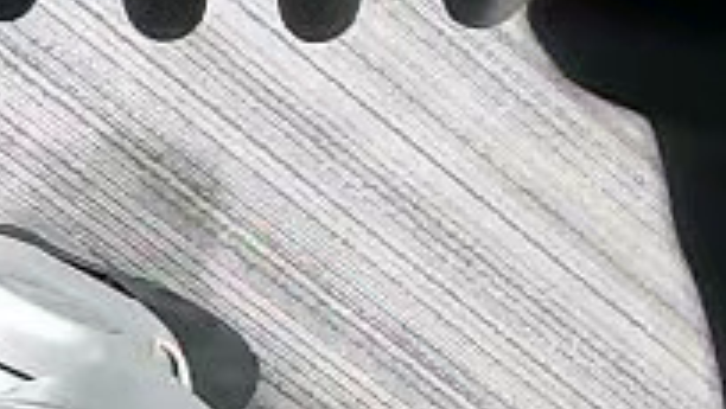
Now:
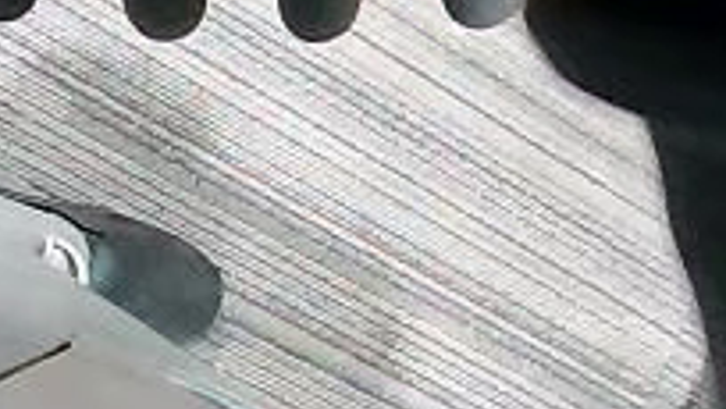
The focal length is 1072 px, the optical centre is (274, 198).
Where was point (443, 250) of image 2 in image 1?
[478, 370]
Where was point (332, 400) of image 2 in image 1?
out of view
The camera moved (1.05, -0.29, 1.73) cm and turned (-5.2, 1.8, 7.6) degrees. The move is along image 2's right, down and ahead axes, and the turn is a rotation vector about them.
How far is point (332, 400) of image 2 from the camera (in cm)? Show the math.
In image 1: out of view, so can't triangulate
Estimated depth ≈ 63.6 cm
